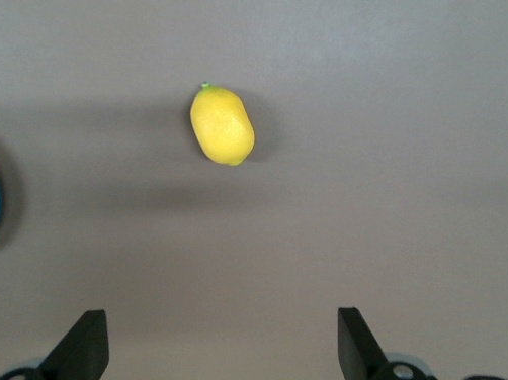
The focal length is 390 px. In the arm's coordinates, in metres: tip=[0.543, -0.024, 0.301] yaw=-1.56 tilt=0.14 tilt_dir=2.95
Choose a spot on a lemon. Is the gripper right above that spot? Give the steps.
Lemon: pixel (221, 123)
Going straight down, the gripper lands at: (243, 162)
Error right in the image ≈ -0.022 m
Error up in the image ≈ 0.046 m
Image right, in the arm's axes = (cos(yaw), sin(yaw)) = (cos(-1.56), sin(-1.56)) = (0.011, -1.000)
Image up, in the arm's axes = (-sin(yaw), cos(yaw)) = (1.000, 0.011)
Move = error right × image right + error up × image up = -0.022 × (0.011, -1.000) + 0.046 × (1.000, 0.011) = (0.046, 0.023) m
Goal = tip + move = (0.543, -0.024) + (0.046, 0.023) = (0.589, -0.001) m
Length of the move = √(0.046² + 0.023²) = 0.051 m
Lined up (within 0.02 m)? 0.051 ≥ 0.02, so no
